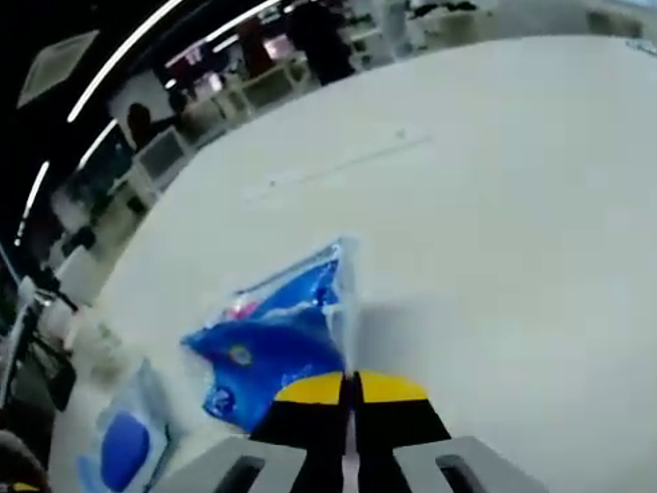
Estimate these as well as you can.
Where along the depth axis is the small blue plastic packet at (277,337), counting from the camera? 5.4 in
Let me know the depth of the white table at (542,199). 7.3 in
Please compare point (558,345) and point (283,6) and say which is nearer to the camera. Point (558,345)
Give me the direct distance from the white table at (542,199) to the small blue plastic packet at (277,337). 9.0 in
